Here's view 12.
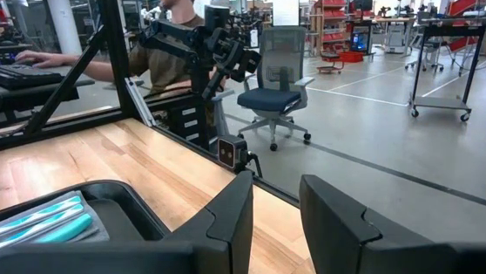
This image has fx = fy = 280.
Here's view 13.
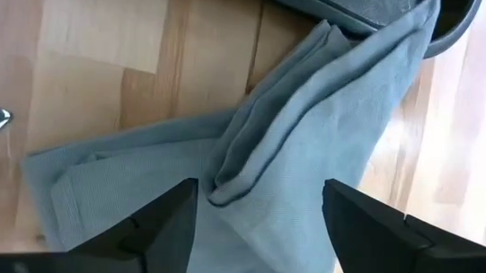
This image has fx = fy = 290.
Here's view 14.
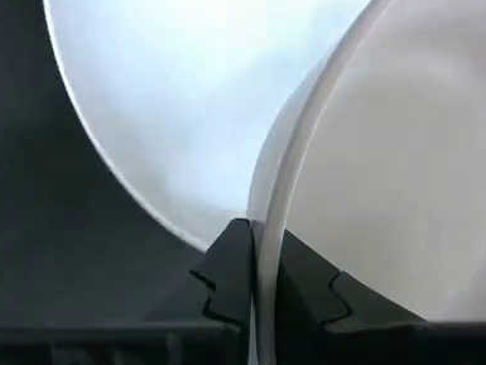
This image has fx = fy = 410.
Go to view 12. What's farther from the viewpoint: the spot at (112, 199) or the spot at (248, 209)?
spot at (112, 199)

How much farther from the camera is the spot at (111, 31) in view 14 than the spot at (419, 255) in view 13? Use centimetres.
11.4

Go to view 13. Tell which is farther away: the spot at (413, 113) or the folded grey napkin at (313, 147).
spot at (413, 113)

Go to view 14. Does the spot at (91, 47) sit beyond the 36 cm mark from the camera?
no

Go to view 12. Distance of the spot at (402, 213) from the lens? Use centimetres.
141.0

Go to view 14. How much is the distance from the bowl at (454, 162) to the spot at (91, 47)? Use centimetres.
14.3

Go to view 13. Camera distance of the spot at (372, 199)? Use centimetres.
8.8

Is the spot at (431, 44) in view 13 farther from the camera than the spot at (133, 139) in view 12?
no

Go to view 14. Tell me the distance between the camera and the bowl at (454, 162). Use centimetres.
14.0

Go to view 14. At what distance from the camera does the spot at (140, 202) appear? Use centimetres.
16.8

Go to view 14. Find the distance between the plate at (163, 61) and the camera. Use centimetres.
19.1

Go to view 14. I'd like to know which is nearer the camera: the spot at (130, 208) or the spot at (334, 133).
spot at (334, 133)

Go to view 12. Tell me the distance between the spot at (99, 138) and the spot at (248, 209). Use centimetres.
62.3

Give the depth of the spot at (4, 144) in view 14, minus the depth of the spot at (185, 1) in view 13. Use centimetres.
3.3

